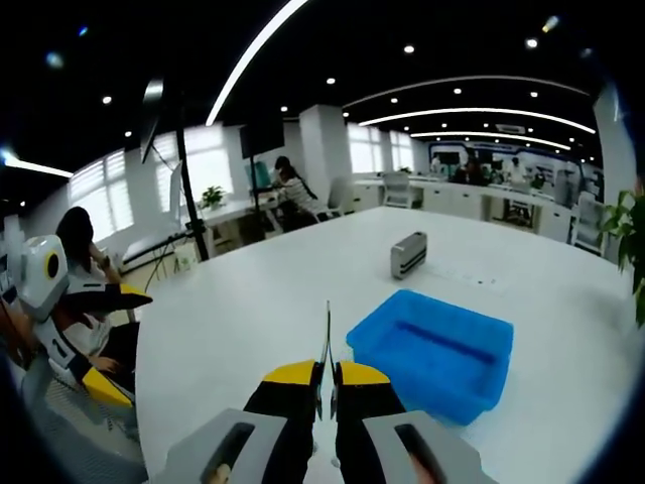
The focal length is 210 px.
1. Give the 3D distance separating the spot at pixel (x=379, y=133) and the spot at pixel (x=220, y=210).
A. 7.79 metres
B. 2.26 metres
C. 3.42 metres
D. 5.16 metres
D. 5.16 metres
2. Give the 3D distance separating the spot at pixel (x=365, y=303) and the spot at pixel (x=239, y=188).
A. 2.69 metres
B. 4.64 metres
B. 4.64 metres
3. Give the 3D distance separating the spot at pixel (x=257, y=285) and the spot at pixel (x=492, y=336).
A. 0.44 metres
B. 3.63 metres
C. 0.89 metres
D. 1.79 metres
A. 0.44 metres
